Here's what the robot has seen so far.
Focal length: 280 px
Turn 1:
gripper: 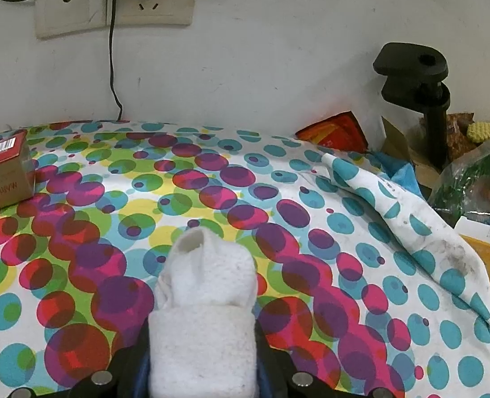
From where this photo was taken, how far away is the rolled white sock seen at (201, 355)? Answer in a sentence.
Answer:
The depth is 7.4 centimeters.
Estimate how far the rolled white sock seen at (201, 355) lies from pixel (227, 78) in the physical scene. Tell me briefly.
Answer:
Just about 27.2 centimeters.
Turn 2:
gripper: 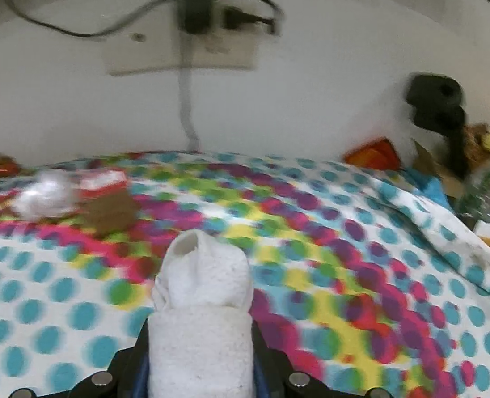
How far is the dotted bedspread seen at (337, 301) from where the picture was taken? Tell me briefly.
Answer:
About 18.7 centimeters from the camera.
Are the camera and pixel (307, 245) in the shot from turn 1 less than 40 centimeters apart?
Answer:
yes
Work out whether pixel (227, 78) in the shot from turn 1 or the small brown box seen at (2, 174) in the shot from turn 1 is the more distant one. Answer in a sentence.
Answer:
Pixel (227, 78) in the shot from turn 1 is more distant.
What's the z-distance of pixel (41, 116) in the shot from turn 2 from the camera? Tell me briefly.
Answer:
Looks like 30.1 centimeters.
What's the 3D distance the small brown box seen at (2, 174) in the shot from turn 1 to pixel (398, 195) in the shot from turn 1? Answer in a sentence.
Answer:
The distance is about 31.2 centimeters.
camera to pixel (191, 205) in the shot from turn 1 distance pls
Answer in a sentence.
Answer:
I'd say 19.4 centimeters.
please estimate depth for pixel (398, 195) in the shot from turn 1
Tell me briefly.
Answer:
About 21.0 centimeters from the camera.
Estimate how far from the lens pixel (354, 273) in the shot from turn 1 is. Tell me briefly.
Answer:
Approximately 17.4 centimeters.
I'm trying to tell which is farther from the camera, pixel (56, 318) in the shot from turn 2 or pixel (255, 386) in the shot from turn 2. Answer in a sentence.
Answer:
Pixel (56, 318) in the shot from turn 2 is the more distant one.
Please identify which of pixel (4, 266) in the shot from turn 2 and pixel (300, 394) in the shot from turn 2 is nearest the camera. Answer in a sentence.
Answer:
Pixel (300, 394) in the shot from turn 2 is nearer the lens.
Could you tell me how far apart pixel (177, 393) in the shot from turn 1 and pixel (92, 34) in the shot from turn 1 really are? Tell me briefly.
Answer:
Close to 31.6 centimeters.
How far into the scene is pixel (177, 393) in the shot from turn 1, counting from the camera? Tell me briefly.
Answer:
Maybe 6.4 centimeters.
